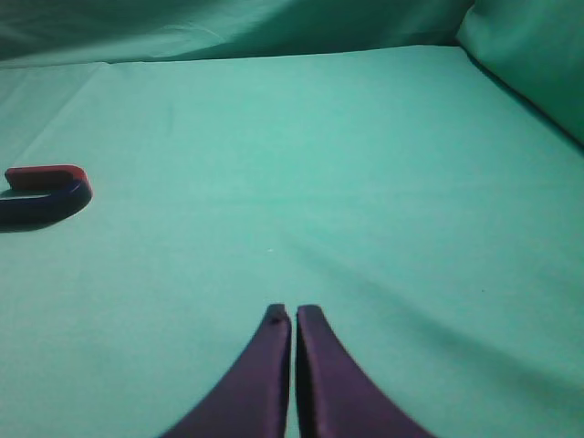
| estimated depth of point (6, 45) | 71.2 centimetres |
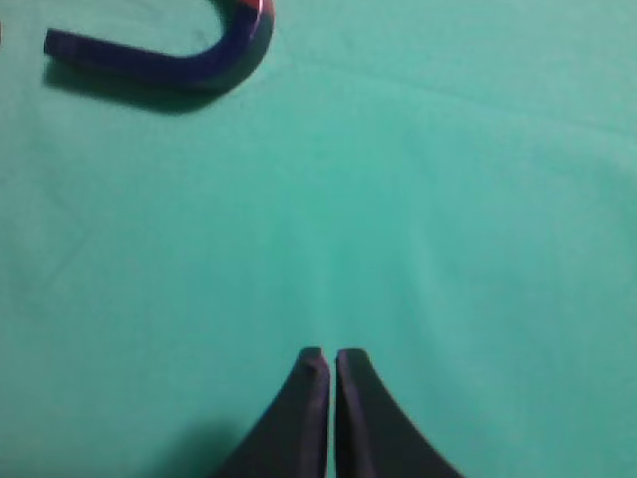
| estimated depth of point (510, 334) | 23.0 centimetres |
